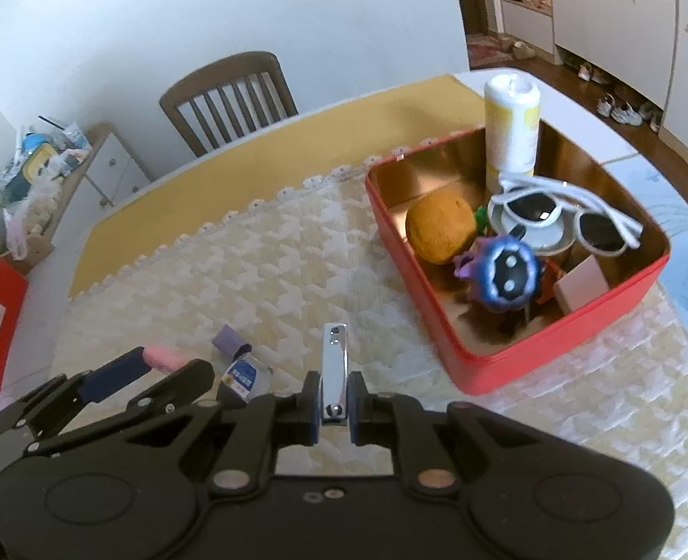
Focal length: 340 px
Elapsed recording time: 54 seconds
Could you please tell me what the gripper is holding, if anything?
The gripper is holding a shiny silver metal object that looks like a nail clipper.
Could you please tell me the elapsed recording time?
54 seconds
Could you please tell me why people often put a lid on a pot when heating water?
A lid keeps heat and steam in, so the water boils sooner.
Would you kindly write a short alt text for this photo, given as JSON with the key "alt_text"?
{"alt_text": "A black gripper above a quilted tablecloth beside an open red container of assorted small items"}
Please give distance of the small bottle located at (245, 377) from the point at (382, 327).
4.3 inches
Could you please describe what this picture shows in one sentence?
A black robotic gripper is over a table with a pale quilted cover, near an open red container filled with assorted items such as white-framed sunglasses, a round orange object and a white bottle.
